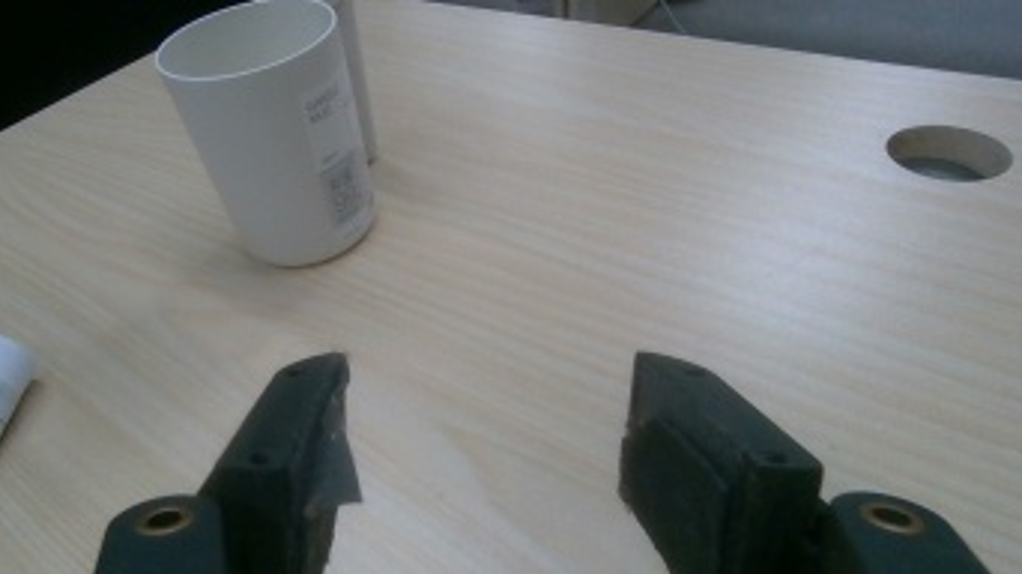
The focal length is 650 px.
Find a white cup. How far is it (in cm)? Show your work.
Pixel: (300, 165)
Edge pixels: (200, 153), (357, 113)
Apparent size = sqrt((357 - 200)^2 + (153 - 113)^2) = 162 px
Real size: about 6.7 cm
Distance from the camera = focal length * real size / apparent size = 650 * 6.7 / 162 = 26.9 cm
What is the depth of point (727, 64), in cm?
39.0
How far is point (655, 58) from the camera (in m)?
0.407
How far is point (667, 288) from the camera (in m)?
0.269
